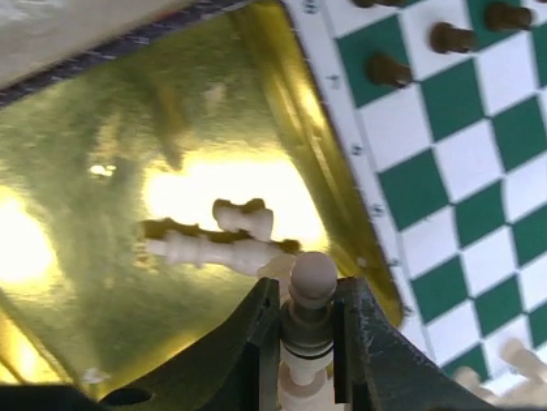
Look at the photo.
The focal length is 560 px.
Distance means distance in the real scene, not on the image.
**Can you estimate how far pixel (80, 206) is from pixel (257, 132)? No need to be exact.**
8 cm.

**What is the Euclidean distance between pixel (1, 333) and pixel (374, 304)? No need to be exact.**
20 cm.

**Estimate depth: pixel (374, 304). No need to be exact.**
12 cm.

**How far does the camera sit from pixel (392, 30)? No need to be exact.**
27 cm.

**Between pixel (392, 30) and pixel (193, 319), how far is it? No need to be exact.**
17 cm.

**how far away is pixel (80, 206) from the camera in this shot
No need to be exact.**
25 cm.

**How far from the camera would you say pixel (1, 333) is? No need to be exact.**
26 cm.

